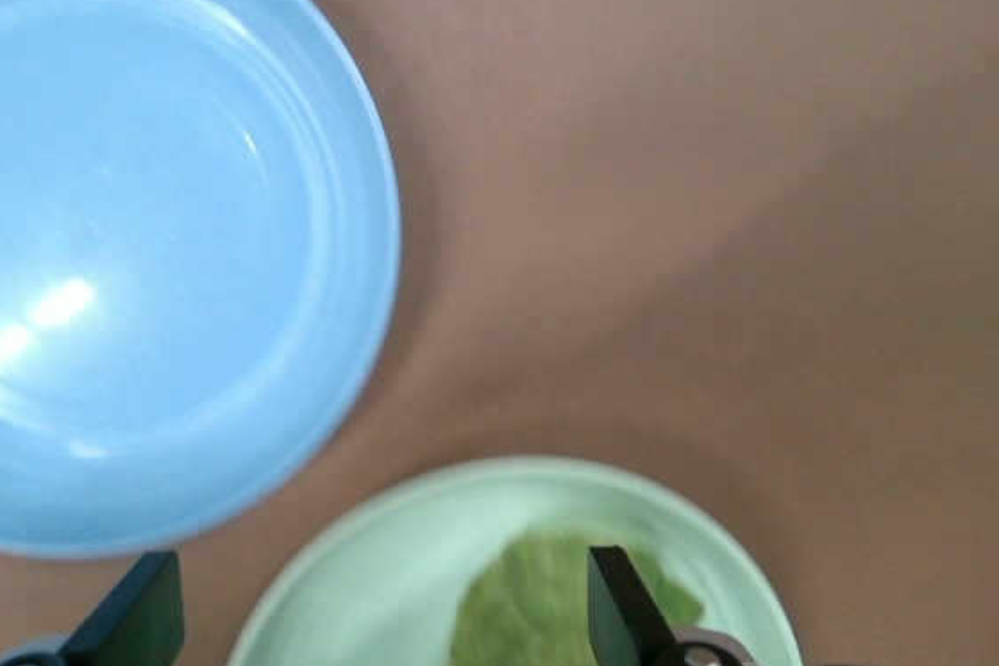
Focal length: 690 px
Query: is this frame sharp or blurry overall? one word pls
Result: Blurry
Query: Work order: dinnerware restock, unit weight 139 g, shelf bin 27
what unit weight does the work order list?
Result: The work order lists a unit weight of 139 g.
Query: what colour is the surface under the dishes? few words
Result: Plain brown
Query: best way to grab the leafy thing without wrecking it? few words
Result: Pinch gently, low grip force
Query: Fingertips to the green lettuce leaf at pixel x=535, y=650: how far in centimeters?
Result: Something like 10.0 centimetres.
